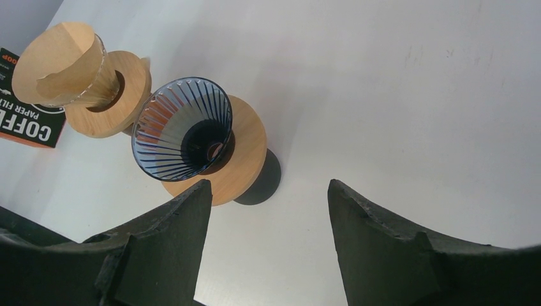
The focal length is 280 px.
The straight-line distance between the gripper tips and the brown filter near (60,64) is 0.28 metres.
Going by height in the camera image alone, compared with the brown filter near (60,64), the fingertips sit lower.
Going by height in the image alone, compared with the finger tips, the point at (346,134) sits higher.
